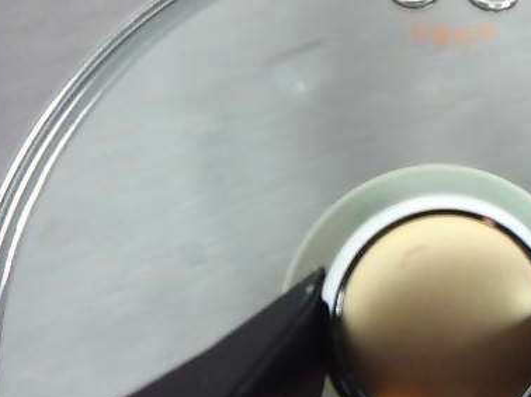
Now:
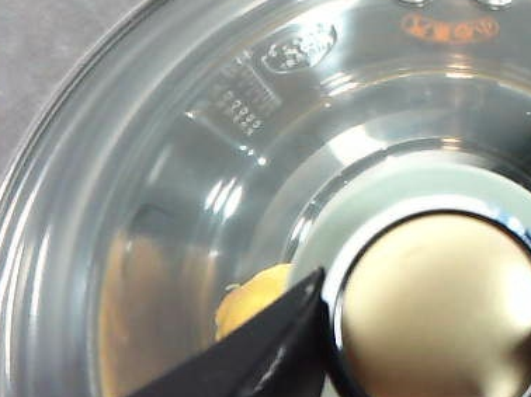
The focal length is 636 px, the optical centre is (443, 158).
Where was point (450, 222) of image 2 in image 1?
moved
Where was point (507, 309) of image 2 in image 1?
moved
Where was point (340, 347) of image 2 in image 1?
moved
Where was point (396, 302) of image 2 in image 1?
moved
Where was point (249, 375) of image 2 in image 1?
on the gripper
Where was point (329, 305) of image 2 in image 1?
moved
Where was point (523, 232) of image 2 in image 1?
moved
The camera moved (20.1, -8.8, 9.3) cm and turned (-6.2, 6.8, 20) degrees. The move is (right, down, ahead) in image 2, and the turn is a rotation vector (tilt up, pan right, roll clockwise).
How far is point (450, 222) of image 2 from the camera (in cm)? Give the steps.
Match in image 1: it moved, so can't triangulate
Depth ≈ 11.1 cm
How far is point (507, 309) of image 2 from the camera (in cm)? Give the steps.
Match in image 1: it moved, so can't triangulate
Depth ≈ 10.8 cm
